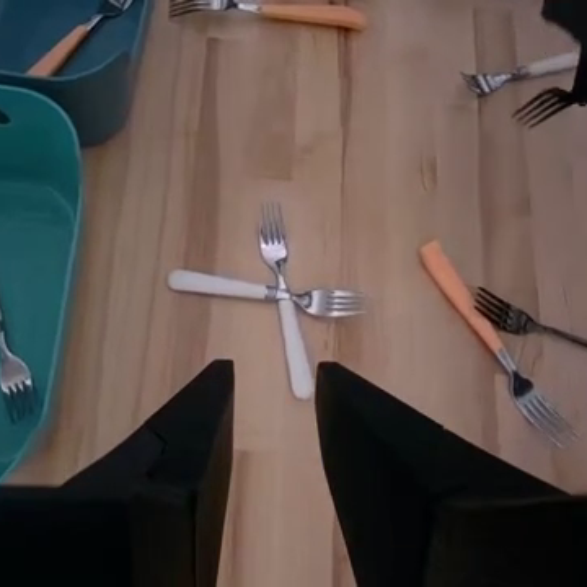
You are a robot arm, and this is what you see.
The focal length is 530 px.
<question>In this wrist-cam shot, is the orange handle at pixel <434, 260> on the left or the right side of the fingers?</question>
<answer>The answer is right.</answer>
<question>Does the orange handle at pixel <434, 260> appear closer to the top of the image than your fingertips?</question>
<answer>Yes.</answer>
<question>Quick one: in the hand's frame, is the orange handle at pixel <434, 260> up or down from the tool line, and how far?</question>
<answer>Shift 7.2 cm down.</answer>
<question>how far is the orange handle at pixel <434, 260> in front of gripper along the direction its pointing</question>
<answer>35.7 cm or so.</answer>
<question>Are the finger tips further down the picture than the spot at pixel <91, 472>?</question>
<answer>No.</answer>
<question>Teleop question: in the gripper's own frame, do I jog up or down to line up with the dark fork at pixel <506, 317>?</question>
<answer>It's down.</answer>
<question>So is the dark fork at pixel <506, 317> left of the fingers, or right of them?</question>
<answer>Right, as far as I can tell.</answer>
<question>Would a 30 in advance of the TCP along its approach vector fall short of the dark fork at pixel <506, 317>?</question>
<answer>no</answer>
